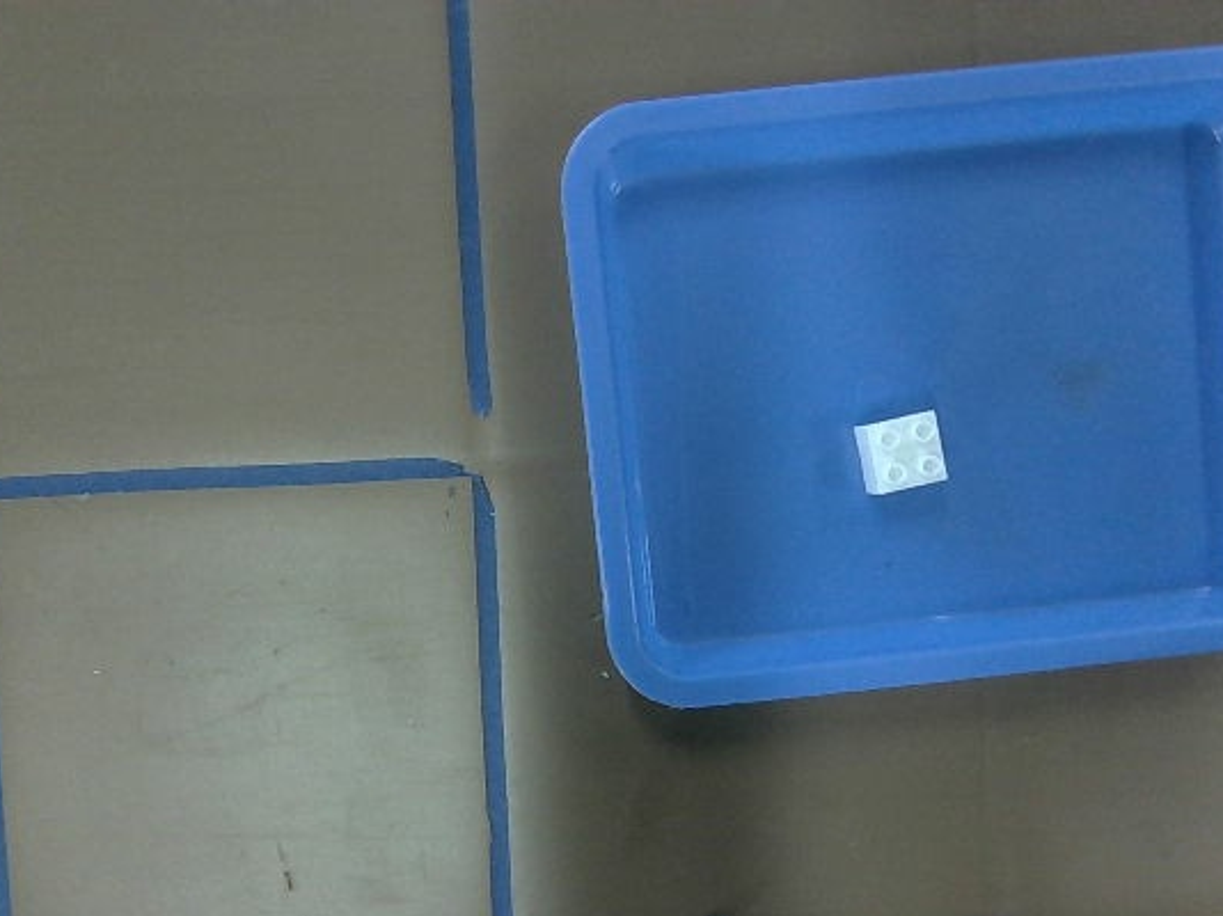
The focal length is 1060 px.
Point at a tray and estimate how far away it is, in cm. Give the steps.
Location: (965, 296)
Edge pixels: (916, 76), (976, 675)
Size in the image = √((976 − 916)² + (675 − 76)²) = 602 px
True size ≈ 26.5 cm
Depth = focal length × true size / size in the image = 1060 × 26.5 / 602 = 46.7 cm
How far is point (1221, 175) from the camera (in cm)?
49.4
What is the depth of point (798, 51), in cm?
48.8
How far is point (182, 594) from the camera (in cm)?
50.1
